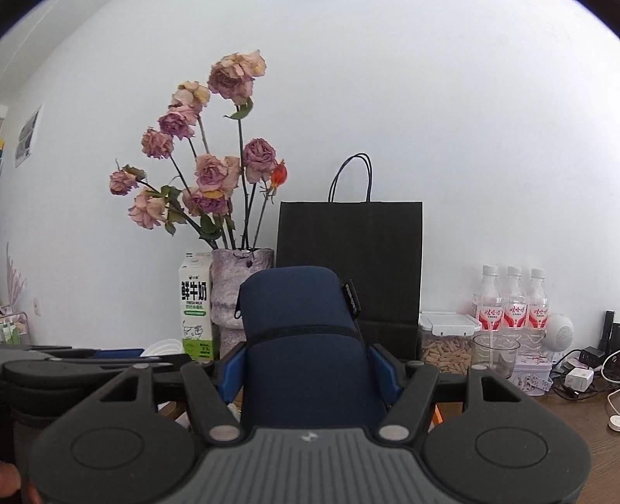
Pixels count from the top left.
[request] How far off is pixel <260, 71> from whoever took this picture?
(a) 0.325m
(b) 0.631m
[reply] (a)
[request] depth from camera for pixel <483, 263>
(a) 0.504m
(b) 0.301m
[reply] (a)
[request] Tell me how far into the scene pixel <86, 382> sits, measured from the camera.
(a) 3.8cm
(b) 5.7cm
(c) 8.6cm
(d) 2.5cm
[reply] (c)
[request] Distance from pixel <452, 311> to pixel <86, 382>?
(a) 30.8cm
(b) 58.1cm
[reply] (b)
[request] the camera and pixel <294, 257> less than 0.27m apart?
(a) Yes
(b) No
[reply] (b)
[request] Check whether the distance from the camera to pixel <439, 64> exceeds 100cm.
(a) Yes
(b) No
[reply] (b)
